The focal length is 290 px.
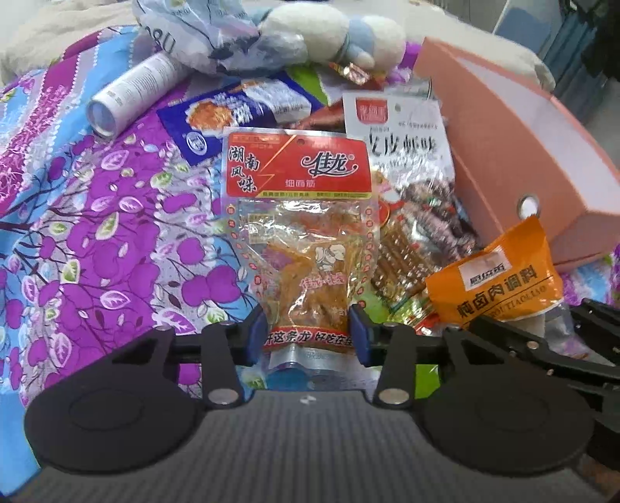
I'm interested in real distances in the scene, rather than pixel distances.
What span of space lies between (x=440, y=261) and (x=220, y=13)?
1.460 ft

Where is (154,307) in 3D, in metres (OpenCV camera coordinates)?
(-0.102, 0.041, 0.169)

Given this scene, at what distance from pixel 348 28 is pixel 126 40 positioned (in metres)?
0.363

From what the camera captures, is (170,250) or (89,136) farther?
(89,136)

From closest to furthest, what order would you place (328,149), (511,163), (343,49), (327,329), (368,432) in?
(368,432) → (327,329) → (328,149) → (511,163) → (343,49)

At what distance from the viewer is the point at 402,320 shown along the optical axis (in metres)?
0.196

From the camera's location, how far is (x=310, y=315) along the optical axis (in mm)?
147

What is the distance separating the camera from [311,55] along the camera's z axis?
36.1 centimetres

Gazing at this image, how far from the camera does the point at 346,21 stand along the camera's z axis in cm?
34.6

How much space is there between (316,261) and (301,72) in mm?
342

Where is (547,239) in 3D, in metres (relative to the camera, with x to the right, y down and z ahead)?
(0.192, -0.003, 0.178)

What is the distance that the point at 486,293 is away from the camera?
0.505 feet

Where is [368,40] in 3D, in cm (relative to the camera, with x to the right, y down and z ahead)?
(8.7, -30.5, 35.4)

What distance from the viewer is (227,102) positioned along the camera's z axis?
29.2 cm

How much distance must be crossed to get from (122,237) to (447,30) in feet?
3.010

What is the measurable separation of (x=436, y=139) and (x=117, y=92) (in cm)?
35.0

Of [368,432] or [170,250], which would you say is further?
[170,250]

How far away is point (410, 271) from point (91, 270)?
0.802 ft

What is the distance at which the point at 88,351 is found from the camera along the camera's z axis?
141mm

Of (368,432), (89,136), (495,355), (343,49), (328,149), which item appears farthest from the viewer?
(343,49)

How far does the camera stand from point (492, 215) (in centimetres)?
24.2

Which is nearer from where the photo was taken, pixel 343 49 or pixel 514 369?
pixel 514 369

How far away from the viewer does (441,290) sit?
0.177 meters
